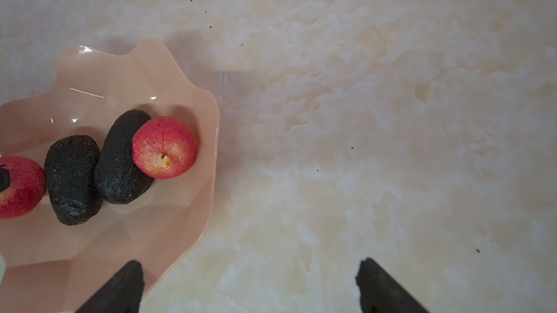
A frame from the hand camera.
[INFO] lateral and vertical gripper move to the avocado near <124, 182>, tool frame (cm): left 11, down 6
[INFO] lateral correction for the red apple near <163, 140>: left
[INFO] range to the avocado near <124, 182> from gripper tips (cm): 18
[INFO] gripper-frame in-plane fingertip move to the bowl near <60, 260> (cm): left 18, down 12
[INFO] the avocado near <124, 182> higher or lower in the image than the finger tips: higher
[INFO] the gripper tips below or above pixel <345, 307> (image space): above
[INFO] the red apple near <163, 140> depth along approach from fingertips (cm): 13
